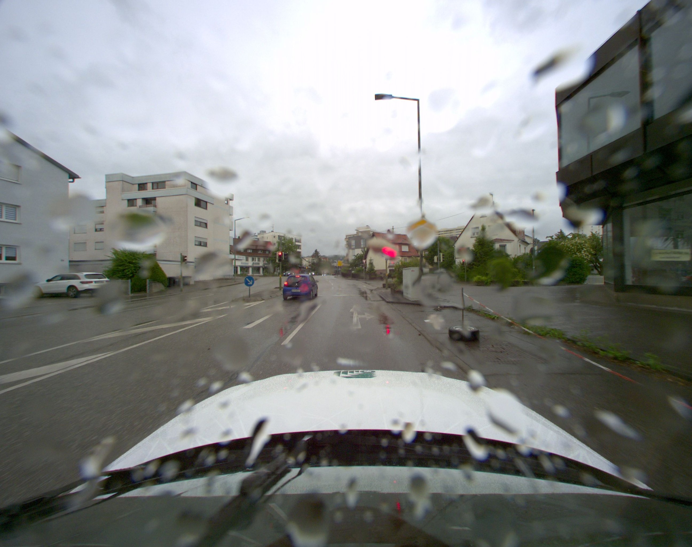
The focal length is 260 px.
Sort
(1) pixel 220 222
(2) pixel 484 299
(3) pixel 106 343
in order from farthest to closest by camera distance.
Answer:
1. (1) pixel 220 222
2. (2) pixel 484 299
3. (3) pixel 106 343

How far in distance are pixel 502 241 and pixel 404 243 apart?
1892 cm

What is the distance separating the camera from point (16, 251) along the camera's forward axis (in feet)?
56.1

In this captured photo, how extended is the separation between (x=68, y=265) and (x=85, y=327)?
1835 cm

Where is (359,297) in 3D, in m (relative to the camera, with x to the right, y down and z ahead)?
(0.52, 1.49, 15.13)

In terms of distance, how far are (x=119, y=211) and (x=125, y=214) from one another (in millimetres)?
1167

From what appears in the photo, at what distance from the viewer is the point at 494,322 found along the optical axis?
278 inches

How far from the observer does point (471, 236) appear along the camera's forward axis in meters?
37.7

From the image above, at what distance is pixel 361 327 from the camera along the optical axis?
7.08 metres

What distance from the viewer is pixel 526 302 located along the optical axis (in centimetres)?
930

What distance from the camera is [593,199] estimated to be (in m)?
8.19

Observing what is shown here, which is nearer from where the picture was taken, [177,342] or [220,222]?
[177,342]

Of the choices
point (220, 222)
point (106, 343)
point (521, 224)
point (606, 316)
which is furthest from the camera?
point (220, 222)

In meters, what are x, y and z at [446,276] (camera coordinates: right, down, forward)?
(15.99, 0.73, 43.17)

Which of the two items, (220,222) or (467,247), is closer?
(467,247)

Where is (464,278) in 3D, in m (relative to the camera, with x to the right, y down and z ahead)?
(15.56, 0.89, 35.35)

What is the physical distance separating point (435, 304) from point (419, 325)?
3.89 metres

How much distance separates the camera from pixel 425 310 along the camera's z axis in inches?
377

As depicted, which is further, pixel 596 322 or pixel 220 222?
pixel 220 222

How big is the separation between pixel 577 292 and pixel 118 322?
16860mm

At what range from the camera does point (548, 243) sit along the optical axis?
130 ft

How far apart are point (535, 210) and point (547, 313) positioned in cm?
1717

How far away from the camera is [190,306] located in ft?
39.3
